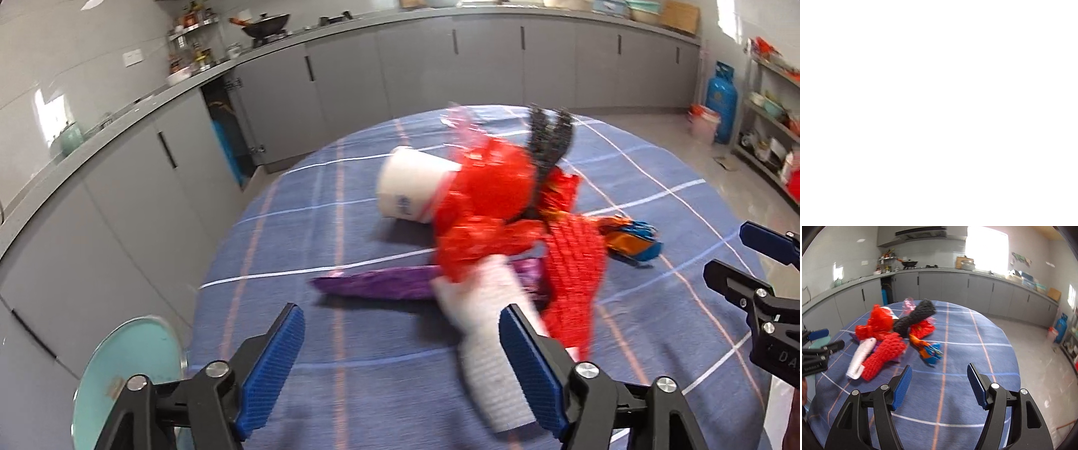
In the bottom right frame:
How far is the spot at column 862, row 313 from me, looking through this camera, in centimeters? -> Along the camera's viewing axis, the spot at column 862, row 313 is 99.8cm out.
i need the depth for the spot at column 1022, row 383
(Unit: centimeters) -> Measured from the camera, the spot at column 1022, row 383 is 77.0cm away.
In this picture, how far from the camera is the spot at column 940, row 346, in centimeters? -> The camera sees the spot at column 940, row 346 at a depth of 23.7cm.
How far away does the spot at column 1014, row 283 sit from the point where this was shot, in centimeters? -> Measured from the camera, the spot at column 1014, row 283 is 136.1cm away.
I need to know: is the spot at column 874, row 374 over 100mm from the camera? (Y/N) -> Y.
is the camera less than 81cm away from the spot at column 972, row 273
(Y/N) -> N.
